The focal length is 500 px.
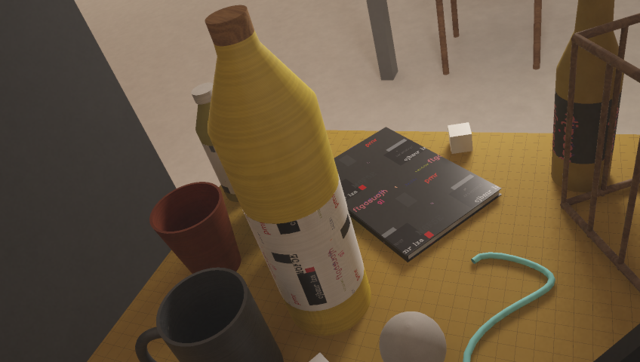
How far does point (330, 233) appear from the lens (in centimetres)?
42.4

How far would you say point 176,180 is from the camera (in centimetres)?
215.9

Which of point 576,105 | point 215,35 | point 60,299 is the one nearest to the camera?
point 215,35

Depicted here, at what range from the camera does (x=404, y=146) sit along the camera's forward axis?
0.687 m

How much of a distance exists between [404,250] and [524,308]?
13.1 cm

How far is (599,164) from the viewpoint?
453 millimetres

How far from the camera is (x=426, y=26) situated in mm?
2750

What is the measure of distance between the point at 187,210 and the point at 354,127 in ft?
5.254

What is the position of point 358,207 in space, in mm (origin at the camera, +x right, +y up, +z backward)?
(46, -33, -614)

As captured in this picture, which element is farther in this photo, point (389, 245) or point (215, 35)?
point (389, 245)

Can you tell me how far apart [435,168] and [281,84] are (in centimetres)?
33.2

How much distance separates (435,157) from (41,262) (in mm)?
622

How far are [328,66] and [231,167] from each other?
7.739 feet

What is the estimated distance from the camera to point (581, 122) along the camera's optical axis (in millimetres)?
507

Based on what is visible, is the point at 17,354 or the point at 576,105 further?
the point at 17,354

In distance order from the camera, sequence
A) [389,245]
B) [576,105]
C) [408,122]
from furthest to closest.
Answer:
[408,122] → [389,245] → [576,105]

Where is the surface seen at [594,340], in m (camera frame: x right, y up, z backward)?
(0.232, -0.135, -0.428)

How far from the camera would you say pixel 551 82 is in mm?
2052

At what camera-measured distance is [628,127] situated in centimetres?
173.3

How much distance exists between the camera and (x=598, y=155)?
0.448 metres

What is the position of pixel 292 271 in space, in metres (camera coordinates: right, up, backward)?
(-0.024, -0.078, -0.439)

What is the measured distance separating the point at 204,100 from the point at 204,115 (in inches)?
0.80
